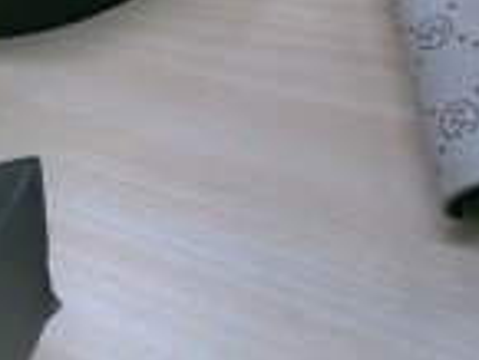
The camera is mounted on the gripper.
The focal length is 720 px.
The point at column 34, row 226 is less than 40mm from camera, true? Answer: No.
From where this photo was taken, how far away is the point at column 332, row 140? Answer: 176mm.
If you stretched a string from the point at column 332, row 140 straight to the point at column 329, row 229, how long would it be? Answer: 24mm.
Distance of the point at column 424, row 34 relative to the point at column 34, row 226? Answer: 108mm.
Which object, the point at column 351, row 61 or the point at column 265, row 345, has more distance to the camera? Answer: The point at column 351, row 61.
